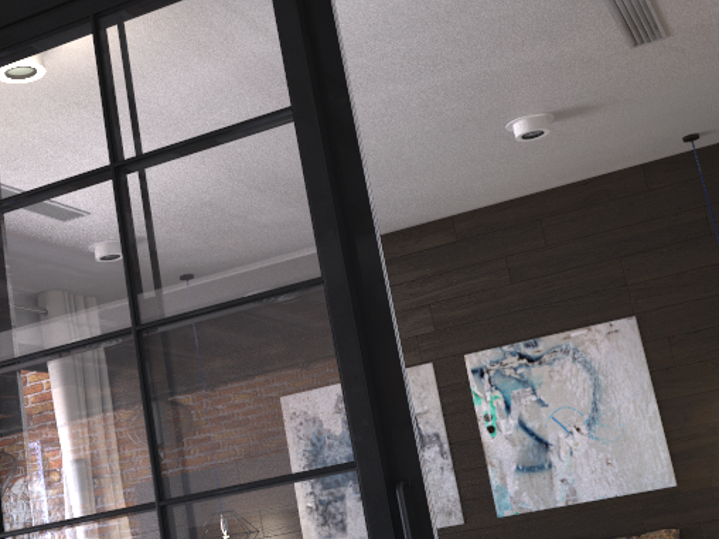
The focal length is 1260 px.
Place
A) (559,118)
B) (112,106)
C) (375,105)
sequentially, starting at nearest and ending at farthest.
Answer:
(112,106), (375,105), (559,118)

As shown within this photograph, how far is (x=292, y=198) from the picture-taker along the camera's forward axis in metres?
2.62

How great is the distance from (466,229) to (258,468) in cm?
448

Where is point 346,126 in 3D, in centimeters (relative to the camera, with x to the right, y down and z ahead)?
(-3, -30, 264)

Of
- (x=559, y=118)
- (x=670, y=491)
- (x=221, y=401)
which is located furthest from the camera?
(x=670, y=491)

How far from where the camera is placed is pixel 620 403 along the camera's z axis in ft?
21.3

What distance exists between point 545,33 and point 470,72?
372 mm

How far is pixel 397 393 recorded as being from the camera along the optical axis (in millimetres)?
2514

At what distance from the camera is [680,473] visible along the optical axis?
6348mm

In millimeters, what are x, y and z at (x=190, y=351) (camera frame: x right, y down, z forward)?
(-359, 174, 2656)

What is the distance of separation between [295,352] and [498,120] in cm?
314

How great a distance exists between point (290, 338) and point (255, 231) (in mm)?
245

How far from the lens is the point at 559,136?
589 cm

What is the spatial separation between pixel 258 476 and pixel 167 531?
24cm

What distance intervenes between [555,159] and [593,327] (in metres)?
0.94

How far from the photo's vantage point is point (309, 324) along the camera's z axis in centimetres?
257

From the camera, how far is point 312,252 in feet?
8.48

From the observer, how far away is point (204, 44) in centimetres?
275

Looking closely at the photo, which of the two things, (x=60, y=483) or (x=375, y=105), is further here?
(x=375, y=105)

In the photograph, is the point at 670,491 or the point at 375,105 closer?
the point at 375,105

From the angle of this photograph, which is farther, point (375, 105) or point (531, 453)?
point (531, 453)

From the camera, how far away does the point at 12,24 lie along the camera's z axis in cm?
296

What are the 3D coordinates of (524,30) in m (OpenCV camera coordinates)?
(0.59, -0.87, 4.55)
